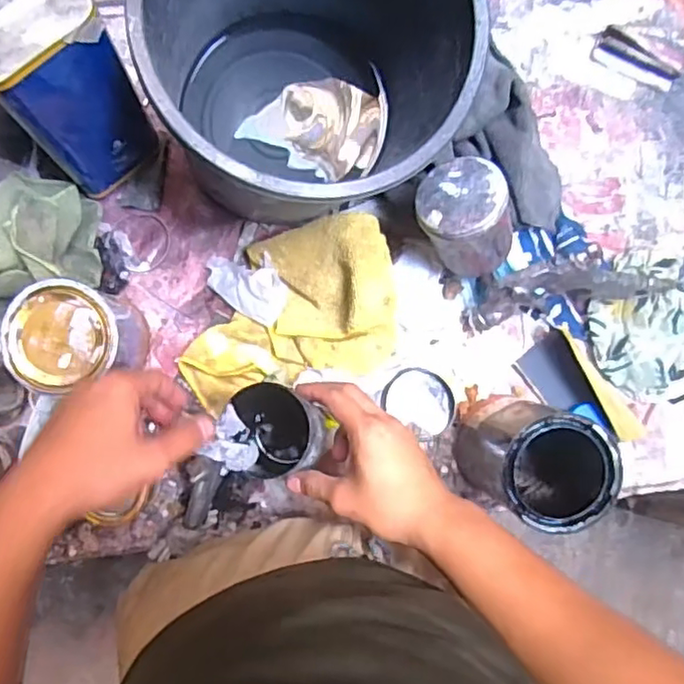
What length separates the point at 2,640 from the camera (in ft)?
1.08

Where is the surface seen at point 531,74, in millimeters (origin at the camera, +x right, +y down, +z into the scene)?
(210, -302, 735)

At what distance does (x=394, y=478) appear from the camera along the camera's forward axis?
0.48m

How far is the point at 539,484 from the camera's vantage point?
26.66 inches

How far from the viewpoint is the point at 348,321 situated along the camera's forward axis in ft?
2.07

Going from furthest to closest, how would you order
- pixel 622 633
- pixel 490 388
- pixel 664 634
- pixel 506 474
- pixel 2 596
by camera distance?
pixel 664 634, pixel 490 388, pixel 506 474, pixel 622 633, pixel 2 596

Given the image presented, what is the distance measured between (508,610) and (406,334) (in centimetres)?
33.5

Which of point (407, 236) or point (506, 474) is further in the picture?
point (407, 236)

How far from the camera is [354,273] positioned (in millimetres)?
623

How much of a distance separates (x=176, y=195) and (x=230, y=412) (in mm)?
295

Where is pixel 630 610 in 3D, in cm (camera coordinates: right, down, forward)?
(62.4, 58.9, 142.2)

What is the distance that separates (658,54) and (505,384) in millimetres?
407

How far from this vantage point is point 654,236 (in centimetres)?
73.0

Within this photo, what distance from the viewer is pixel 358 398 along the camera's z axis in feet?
1.74

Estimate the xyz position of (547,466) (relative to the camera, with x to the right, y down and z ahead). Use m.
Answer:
(0.219, 0.135, 0.697)

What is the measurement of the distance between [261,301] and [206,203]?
0.14m

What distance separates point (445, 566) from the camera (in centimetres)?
44.7

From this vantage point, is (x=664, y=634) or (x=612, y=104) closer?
(x=612, y=104)

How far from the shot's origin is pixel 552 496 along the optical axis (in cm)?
68.6

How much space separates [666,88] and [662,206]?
135 mm

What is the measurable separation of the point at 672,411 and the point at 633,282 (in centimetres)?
15.3

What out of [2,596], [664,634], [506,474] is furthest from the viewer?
[664,634]

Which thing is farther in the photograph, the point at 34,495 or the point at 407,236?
the point at 407,236
